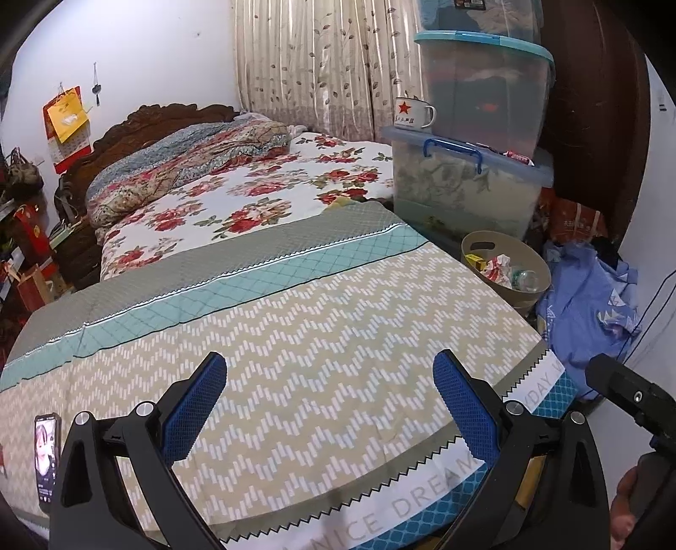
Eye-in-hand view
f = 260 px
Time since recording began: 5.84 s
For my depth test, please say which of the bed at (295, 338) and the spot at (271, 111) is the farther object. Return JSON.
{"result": "spot at (271, 111)"}
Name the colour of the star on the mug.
Red
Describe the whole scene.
A cluttered bedroom is seen from above a surface covered with a patterned beige, grey and teal cloth, with black gripper jaws with blue pads in the foreground. Behind it is a bed with floral bedding and a carved wooden headboard, near patterned curtains. Stacked plastic storage bins, a waste bin and a pile of blue fabric are on the right.
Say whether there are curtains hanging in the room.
Yes, there are.
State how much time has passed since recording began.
5.84 s
